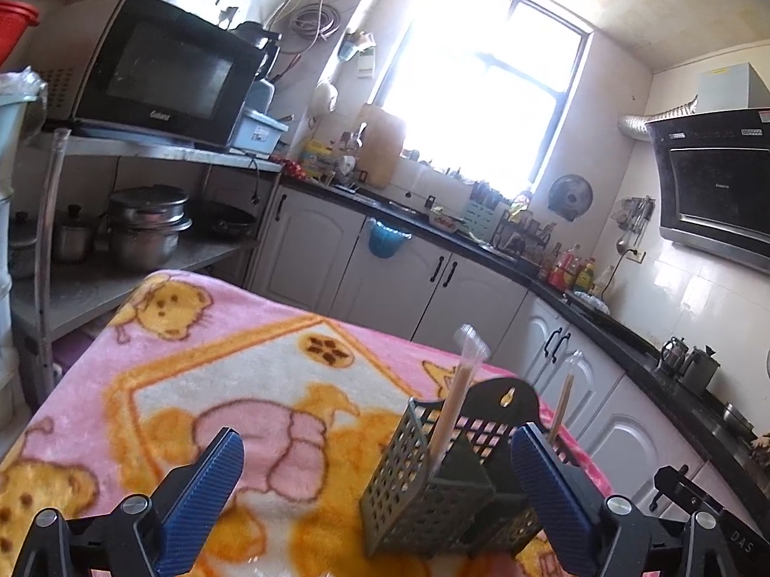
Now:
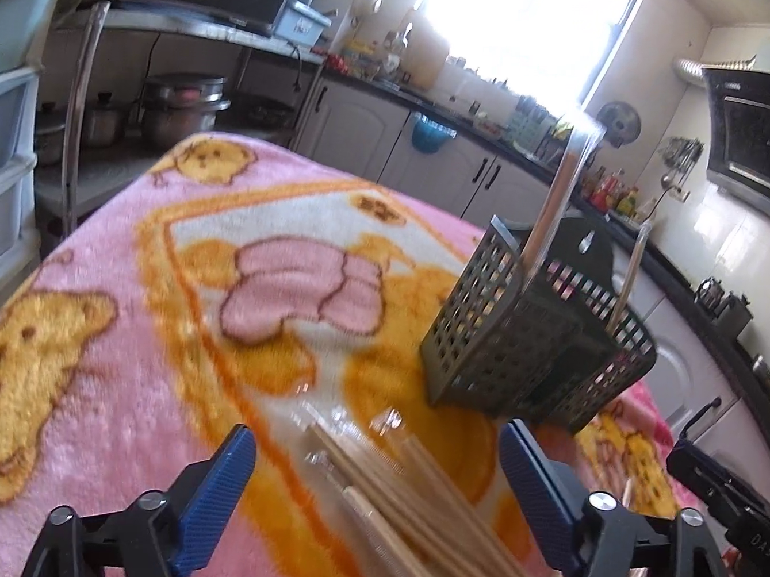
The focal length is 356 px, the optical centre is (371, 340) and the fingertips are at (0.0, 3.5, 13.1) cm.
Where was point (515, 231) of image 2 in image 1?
[432, 404]
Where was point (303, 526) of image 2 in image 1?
out of view
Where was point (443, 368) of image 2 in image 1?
[376, 527]
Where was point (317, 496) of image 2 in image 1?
out of view
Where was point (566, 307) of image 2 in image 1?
[478, 477]
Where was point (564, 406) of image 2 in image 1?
[499, 538]
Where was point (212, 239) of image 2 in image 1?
[171, 409]
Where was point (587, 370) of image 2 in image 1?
[512, 513]
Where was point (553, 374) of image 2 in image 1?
[479, 521]
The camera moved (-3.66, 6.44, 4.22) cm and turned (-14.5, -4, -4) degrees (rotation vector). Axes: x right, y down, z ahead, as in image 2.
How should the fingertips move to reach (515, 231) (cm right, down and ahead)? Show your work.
Same point in image 1: (432, 404)
Lens distortion: too large to triangulate
Depth ≈ 23.5 cm
Right of the camera ≈ 10.5 cm
Down from the camera ≈ -7.9 cm
From the fingertips = (right, down, depth) - fingertips = (10.5, -7.9, 23.5) - (0.0, 3.5, 13.1) = (10.5, -11.4, 10.4) cm
Is that point where the fingertips would close? no
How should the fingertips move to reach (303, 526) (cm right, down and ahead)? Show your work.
Same point in image 1: out of view, so can't triangulate
Depth ≈ 15.3 cm
Right of the camera ≈ -3.3 cm
Down from the camera ≈ 9.0 cm
From the fingertips = (right, down, depth) - fingertips = (-3.3, 9.0, 15.3) - (0.0, 3.5, 13.1) = (-3.3, 5.5, 2.2) cm
Is that point where the fingertips would close? no
